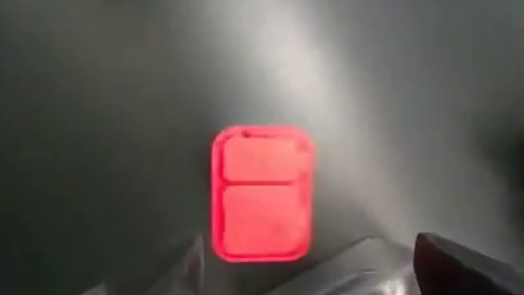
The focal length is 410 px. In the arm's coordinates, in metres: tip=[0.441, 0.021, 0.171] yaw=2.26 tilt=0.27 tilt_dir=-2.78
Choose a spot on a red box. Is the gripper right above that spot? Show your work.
Red box: pixel (262, 155)
Going straight down, the gripper lands at: (281, 196)
Gap right in the picture ≈ -0.009 m
Gap up in the picture ≈ 0.019 m
Picture right, in the arm's axes = (cos(yaw), sin(yaw)) = (cos(2.26), sin(2.26)) = (-0.636, 0.772)
Picture up, in the arm's axes = (-sin(yaw), cos(yaw)) = (-0.772, -0.636)
Move = gap right × picture right + gap up × picture up = -0.009 × (-0.636, 0.772) + 0.019 × (-0.772, -0.636) = (-0.009, -0.019) m
Goal = tip + move = (0.441, 0.021) + (-0.009, -0.019) = (0.432, 0.002) m
Length of the move = √((-0.009)² + (-0.019)²) = 0.021 m
Lined up (within 0.02 m)? 0.021 ≥ 0.02, so no
